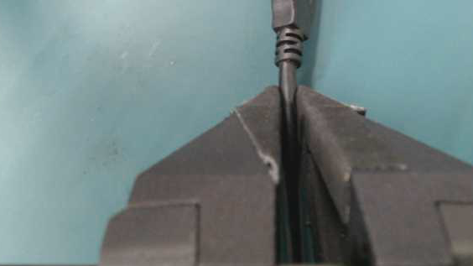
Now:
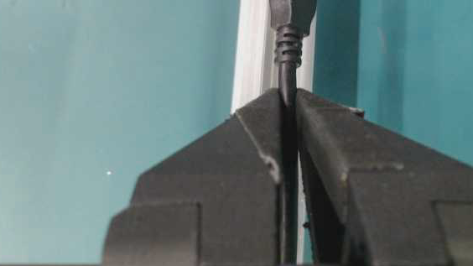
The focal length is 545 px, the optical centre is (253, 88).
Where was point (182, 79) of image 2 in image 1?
out of view
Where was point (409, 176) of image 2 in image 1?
on the gripper
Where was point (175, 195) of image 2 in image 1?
on the gripper
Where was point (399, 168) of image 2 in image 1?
on the gripper
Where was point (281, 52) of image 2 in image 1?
moved
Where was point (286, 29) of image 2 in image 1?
moved
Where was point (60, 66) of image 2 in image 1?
out of view
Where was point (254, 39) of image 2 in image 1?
out of view
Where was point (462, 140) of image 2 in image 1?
out of view
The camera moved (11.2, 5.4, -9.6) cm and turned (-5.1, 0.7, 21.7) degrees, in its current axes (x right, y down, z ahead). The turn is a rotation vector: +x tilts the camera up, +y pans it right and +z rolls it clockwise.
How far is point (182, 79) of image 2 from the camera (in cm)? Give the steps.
Match in image 1: out of view, so can't triangulate
Depth ≈ 23.1 cm
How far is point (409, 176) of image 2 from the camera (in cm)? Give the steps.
Match in image 1: it moves with the camera, so can't triangulate
Depth ≈ 7.9 cm
